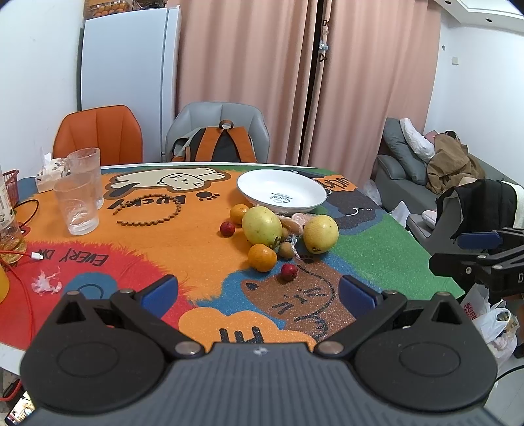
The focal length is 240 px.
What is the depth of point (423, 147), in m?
1.804
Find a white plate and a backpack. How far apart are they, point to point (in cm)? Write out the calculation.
White plate: pixel (284, 191), depth: about 60.5 cm
Backpack: pixel (226, 144), depth: about 99.2 cm
Offset in the image plane: about 31.8 cm
Depth offset = 99.2 - 60.5 = 38.7 cm
Distance = sqrt(offset in the image plane^2 + depth offset^2) = sqrt(31.8^2 + 38.7^2) = 50.1 cm
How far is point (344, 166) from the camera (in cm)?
210.2
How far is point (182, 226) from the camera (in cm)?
44.2
